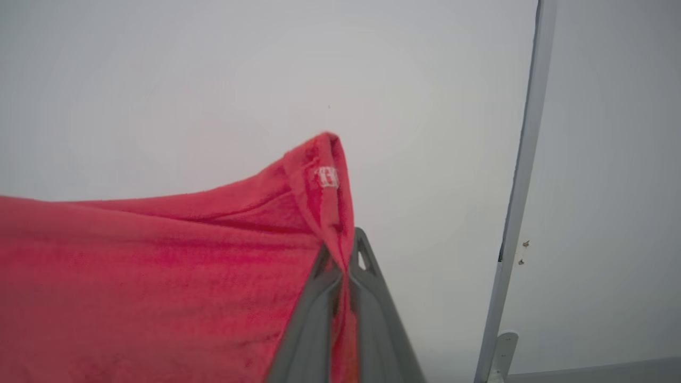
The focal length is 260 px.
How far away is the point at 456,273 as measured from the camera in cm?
41.4

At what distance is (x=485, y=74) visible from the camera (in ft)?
1.180

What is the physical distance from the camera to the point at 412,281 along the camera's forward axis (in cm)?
41.6

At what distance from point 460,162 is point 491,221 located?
0.103 m

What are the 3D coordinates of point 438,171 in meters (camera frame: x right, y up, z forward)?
(0.135, 0.026, 0.362)

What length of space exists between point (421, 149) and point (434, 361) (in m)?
0.402

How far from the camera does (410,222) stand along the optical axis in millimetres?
378

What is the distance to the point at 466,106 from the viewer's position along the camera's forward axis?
0.365 metres

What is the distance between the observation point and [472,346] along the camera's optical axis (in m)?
0.478

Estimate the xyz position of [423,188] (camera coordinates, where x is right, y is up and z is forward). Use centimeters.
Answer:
(11.4, 0.3, 36.2)

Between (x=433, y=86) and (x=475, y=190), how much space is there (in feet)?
0.516

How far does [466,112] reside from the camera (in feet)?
1.198

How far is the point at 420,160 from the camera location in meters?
0.364

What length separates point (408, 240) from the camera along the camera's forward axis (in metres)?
0.388

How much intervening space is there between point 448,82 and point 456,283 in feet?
1.006

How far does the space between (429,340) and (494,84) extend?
16.96 inches

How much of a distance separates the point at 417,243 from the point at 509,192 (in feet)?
0.509

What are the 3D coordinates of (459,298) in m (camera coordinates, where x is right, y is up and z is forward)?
(0.198, -0.180, 0.434)
